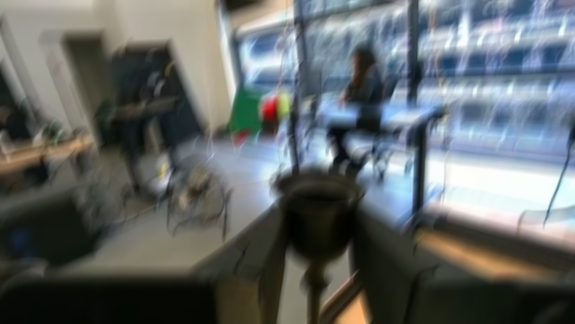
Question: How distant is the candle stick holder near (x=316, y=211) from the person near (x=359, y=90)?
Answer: about 2.66 meters

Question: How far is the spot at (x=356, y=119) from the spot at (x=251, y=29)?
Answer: about 3.46 meters

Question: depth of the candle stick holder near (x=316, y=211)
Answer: about 0.10 meters

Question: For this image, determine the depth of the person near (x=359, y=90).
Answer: about 2.59 meters

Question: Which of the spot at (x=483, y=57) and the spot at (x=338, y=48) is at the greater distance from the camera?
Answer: the spot at (x=338, y=48)

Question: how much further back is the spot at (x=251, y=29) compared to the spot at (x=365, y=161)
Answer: about 1.34 meters

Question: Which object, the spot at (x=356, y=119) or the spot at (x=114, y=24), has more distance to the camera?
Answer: the spot at (x=114, y=24)

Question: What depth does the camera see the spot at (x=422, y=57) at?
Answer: about 3.26 meters

